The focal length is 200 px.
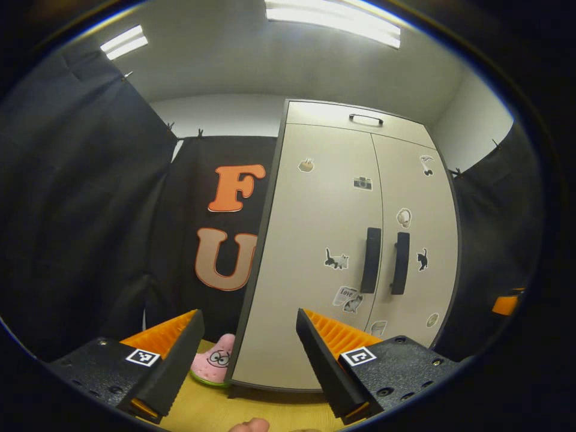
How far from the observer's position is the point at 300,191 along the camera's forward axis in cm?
43.5

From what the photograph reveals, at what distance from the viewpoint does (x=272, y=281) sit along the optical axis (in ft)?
1.224

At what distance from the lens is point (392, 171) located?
459 mm

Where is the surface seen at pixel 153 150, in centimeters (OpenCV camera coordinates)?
(-65.4, -38.9, 73.9)

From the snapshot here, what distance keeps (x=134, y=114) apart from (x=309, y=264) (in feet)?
3.082

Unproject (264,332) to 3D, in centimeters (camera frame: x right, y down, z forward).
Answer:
(-3.7, 28.3, 34.1)

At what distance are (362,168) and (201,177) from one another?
2.633ft

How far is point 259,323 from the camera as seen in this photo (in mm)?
346

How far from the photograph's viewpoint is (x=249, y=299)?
36.1cm

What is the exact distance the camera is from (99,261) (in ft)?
1.386

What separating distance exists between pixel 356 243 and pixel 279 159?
0.294 metres

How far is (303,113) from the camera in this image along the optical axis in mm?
536

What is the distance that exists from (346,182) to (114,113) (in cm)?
86.4

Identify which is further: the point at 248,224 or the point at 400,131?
the point at 248,224

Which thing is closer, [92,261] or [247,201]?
[92,261]

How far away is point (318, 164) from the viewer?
461mm

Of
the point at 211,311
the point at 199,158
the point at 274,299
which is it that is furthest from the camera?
the point at 199,158

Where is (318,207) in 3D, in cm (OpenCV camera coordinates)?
(6.8, -2.0, 42.2)

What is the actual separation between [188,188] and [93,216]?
548 millimetres

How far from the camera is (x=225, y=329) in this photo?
30.39 inches

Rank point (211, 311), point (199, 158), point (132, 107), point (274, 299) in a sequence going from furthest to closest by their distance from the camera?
1. point (199, 158)
2. point (211, 311)
3. point (132, 107)
4. point (274, 299)

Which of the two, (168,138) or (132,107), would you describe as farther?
(168,138)

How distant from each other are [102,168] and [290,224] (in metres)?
0.690
